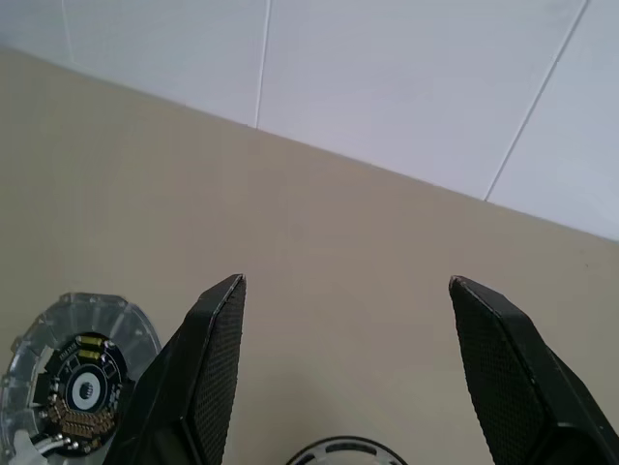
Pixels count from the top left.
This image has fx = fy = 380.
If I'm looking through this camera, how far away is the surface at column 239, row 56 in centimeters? 56.5 centimetres
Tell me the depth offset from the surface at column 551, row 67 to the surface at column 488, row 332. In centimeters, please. -37.0 centimetres
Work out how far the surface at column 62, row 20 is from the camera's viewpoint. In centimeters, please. 61.3 centimetres
